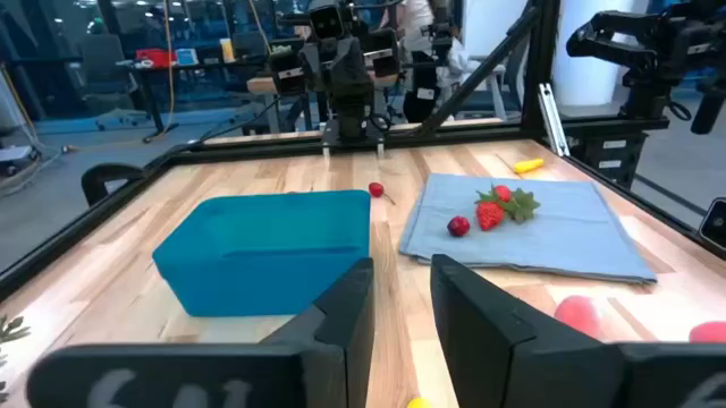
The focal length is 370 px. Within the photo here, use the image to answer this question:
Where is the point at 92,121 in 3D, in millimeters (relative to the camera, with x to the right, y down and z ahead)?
(-3059, -957, 4047)

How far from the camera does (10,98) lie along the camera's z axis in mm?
3659

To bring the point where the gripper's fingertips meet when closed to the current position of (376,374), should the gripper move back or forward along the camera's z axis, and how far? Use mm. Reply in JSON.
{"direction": "forward", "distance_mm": 156}

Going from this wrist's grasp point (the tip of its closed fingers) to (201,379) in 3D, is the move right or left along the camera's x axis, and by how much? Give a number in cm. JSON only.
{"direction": "left", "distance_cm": 2.6}

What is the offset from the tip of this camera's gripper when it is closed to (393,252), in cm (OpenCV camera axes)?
(1.9, 3.0, 29.9)

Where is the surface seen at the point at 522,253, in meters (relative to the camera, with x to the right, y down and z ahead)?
(0.164, 0.048, 0.385)

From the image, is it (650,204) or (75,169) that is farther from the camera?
(75,169)

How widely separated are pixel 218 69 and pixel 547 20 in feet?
12.241

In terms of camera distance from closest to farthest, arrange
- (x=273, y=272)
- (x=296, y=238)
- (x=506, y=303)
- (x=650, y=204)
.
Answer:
1. (x=506, y=303)
2. (x=273, y=272)
3. (x=296, y=238)
4. (x=650, y=204)

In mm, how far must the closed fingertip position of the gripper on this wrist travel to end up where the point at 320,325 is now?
49

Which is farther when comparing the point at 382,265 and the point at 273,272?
the point at 382,265

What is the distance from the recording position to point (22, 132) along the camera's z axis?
3.716 meters

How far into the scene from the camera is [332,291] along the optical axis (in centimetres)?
8.1

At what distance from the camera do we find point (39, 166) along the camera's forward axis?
332.4 centimetres

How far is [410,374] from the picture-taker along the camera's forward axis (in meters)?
0.263

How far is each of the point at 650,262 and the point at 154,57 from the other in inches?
168.05

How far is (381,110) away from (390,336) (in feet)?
1.695

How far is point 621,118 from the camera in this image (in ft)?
2.505

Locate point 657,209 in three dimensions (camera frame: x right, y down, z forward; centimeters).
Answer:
(35.8, 0.2, 44.7)

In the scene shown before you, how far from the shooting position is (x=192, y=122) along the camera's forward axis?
396.9 cm

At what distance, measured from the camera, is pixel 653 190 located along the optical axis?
7.800 feet

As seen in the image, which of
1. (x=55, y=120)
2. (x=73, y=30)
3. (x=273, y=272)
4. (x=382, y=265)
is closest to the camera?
(x=273, y=272)

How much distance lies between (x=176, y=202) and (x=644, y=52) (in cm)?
87.4

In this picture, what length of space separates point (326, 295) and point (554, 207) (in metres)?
0.462

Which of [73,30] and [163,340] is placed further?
[73,30]

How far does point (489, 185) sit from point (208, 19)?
402.6 centimetres

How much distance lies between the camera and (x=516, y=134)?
2.458ft
